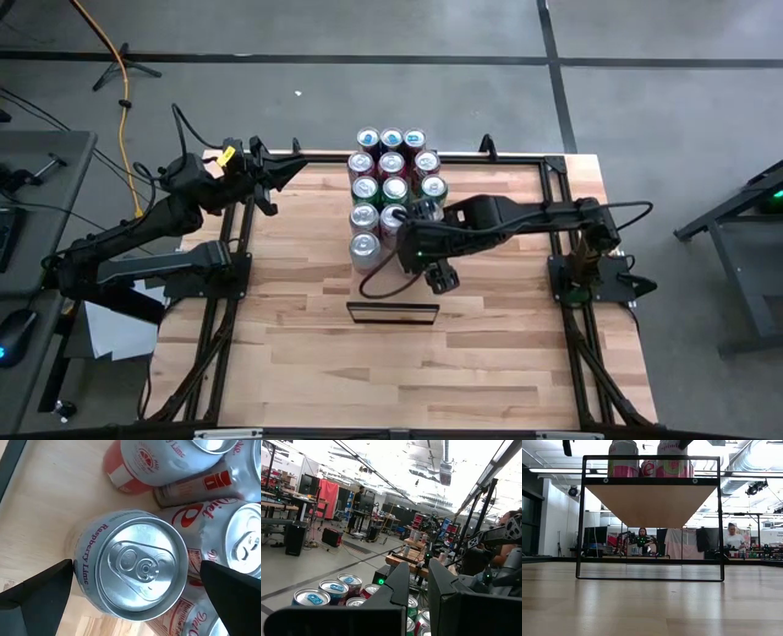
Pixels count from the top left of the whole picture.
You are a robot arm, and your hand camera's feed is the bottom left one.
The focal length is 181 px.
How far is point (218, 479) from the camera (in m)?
0.142
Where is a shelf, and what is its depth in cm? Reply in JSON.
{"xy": [38, 502], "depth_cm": 18.2}
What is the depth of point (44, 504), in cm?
18.4
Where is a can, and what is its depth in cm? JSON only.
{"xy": [134, 566], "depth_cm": 9.5}
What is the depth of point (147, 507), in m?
0.229
